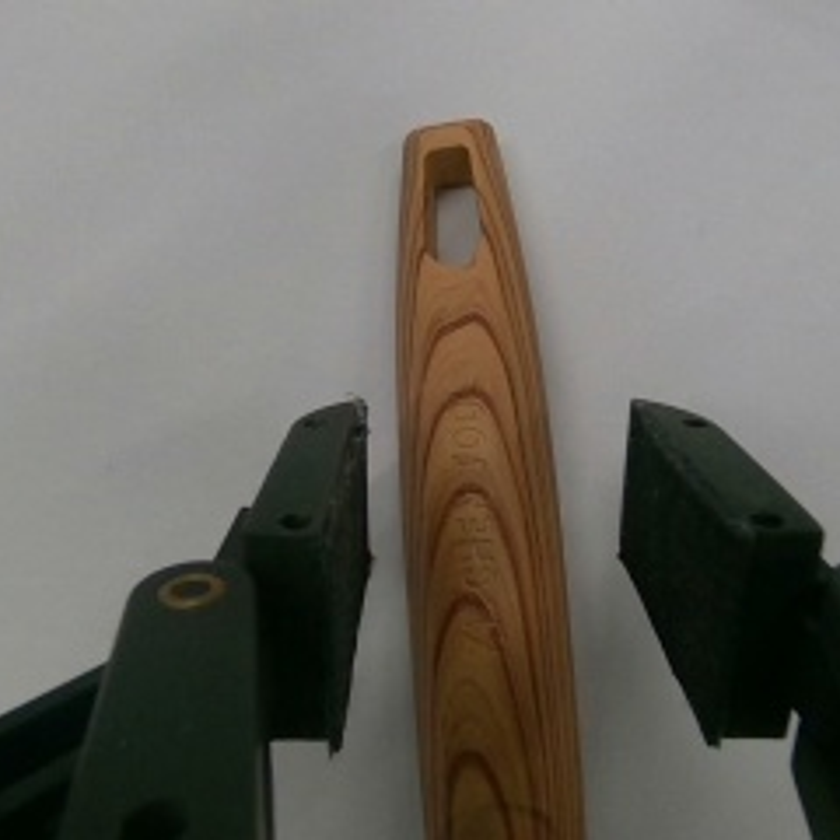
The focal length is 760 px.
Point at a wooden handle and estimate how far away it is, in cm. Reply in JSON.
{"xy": [488, 610], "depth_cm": 10.3}
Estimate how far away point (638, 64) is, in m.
0.136
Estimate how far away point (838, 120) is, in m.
0.131
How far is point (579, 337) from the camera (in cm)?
12.7
